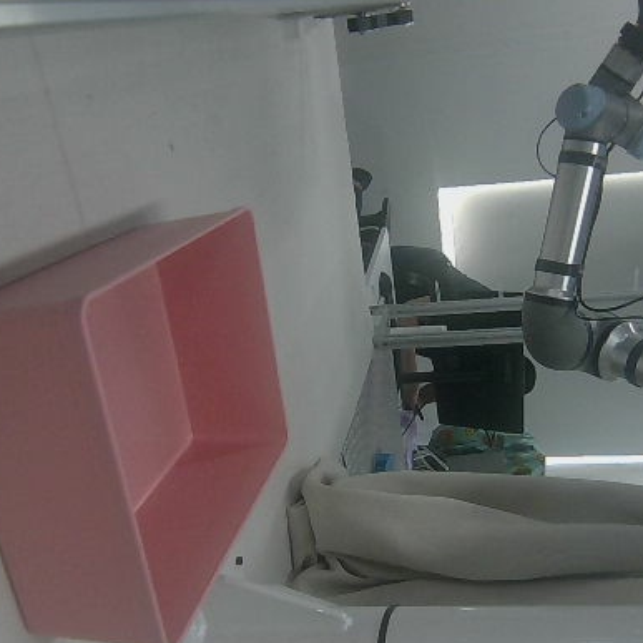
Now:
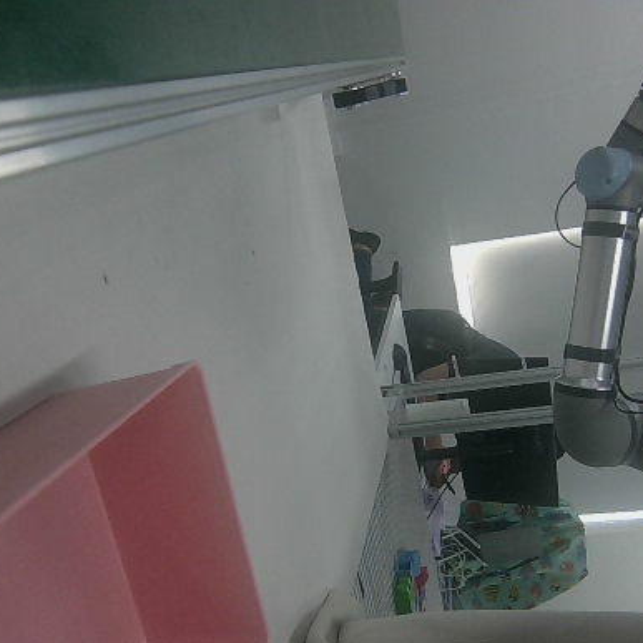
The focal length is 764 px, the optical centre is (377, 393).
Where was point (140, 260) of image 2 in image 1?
[194, 137]
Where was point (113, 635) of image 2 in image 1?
[171, 421]
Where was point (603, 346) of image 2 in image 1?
[570, 261]
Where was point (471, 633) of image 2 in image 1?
[439, 488]
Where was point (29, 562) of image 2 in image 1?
[122, 344]
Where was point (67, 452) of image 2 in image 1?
[177, 241]
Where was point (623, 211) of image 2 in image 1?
[595, 143]
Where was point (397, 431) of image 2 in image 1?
[381, 342]
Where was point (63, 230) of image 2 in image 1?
[146, 100]
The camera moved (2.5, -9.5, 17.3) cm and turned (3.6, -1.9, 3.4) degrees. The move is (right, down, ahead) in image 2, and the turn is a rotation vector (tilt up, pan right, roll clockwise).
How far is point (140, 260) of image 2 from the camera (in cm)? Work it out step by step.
In image 1: (194, 137)
Lens distortion: small
Without the rotation = (194, 137) rotated by (-3.6, 1.9, -3.4) degrees = (211, 201)
Parallax in x = 211 - 140 = 71 px
Pixels from centre = 211 - 377 = -166 px
Depth = (focal length * move right - pixels from centre * move ahead) / parallax = (764 * 2.5 - (-166) * 17.3) / 71 = (1910 - (-2871.8)) / 71 = 4781.8 / 71 = 67.3 cm
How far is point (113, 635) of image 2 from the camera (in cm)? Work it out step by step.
In image 1: (171, 421)
Lens distortion: small
Without the rotation = (171, 421) rotated by (-3.6, 1.9, -3.4) degrees = (200, 480)
Parallax in y = 480 - 635 = -155 px
Pixels from centre = 480 - 393 = 87 px
Depth = (focal length * move down - pixels from centre * move ahead) / parallax = (764 * (-9.5) - 87 * 17.3) / (-155) = (-7258 - 1505.1) / (-155) = -8763.1 / (-155) = 56.5 cm
